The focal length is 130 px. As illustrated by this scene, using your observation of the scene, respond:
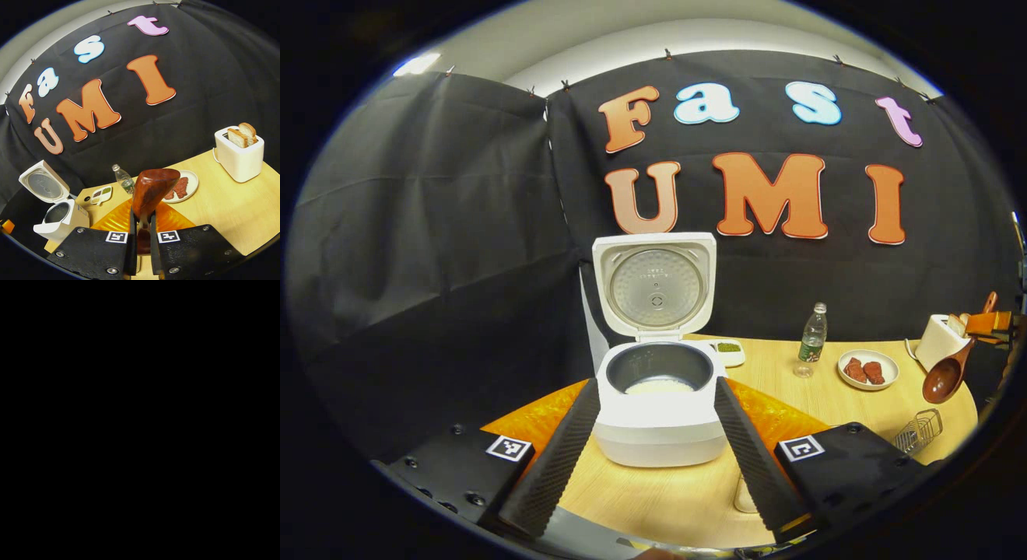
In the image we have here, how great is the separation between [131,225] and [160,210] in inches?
1.42

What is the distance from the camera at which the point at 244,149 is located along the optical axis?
0.26 metres

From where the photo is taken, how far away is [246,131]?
27.9 centimetres

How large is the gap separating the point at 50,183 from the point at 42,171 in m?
0.08

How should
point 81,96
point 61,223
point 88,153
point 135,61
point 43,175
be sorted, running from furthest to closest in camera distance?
point 88,153
point 81,96
point 135,61
point 43,175
point 61,223

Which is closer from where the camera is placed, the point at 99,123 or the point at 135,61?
the point at 135,61

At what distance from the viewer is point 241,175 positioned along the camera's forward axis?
0.28 metres

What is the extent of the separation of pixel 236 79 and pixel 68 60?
1.00m

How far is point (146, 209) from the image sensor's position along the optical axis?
0.09m

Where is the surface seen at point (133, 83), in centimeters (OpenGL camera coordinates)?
(-3.1, 32.0, -56.6)

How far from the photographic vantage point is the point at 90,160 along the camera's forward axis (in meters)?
0.78

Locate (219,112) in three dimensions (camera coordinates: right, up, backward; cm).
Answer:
(42.3, 17.1, -55.6)

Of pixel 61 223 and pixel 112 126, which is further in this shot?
pixel 112 126

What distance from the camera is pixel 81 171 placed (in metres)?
0.83

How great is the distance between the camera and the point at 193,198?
1.225 ft

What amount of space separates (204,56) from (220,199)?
2.429ft

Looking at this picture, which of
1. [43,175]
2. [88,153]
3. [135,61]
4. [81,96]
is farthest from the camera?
[88,153]

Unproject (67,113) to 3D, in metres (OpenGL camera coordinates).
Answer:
(-0.452, 0.184, -0.667)

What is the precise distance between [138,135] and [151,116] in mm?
136

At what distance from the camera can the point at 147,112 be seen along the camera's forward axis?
0.62 metres

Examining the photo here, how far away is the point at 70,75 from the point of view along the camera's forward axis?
22.53 inches

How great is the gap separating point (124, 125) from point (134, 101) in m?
0.15

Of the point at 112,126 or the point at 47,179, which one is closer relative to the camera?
the point at 47,179
